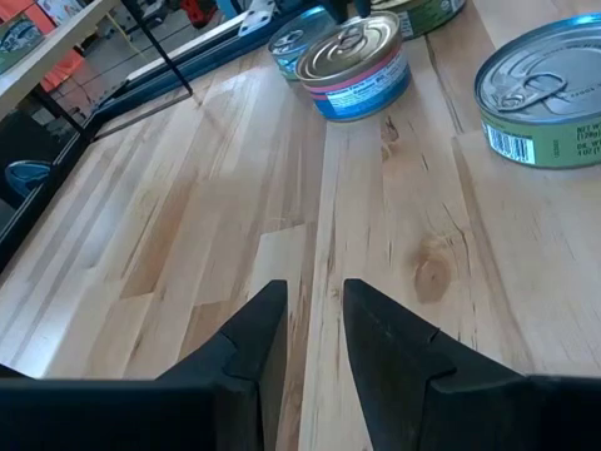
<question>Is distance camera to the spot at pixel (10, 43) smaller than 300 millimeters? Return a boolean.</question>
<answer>false</answer>
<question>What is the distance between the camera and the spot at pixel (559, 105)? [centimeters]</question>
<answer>approximately 19.5 centimeters</answer>
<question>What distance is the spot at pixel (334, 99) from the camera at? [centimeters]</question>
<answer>approximately 31.3 centimeters</answer>
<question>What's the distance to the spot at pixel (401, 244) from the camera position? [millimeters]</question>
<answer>approximately 223 millimeters</answer>
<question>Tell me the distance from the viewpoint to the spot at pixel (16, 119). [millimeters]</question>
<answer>approximately 2948 millimeters</answer>
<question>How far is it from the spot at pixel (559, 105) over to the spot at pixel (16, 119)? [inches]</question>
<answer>approximately 143.2 inches</answer>
